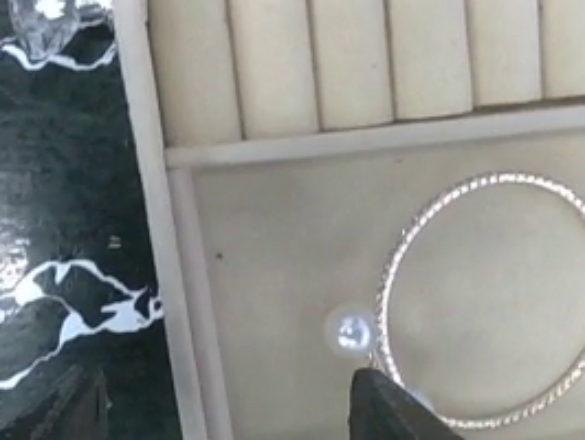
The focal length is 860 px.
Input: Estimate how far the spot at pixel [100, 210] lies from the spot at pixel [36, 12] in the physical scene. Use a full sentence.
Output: The straight-line distance between the spot at pixel [36, 12] and the spot at pixel [100, 210] is 4.3 cm.
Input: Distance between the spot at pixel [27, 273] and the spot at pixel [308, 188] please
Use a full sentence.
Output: From the spot at pixel [27, 273] to the spot at pixel [308, 188] it is 6.1 cm.
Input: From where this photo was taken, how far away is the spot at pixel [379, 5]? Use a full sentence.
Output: The camera is separated from the spot at pixel [379, 5] by 16.5 cm.
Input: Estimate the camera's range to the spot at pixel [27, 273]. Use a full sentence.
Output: Seen from the camera, the spot at pixel [27, 273] lies at a depth of 17.7 cm.
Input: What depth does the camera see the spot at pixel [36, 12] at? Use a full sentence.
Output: Measured from the camera, the spot at pixel [36, 12] is 15.2 cm away.
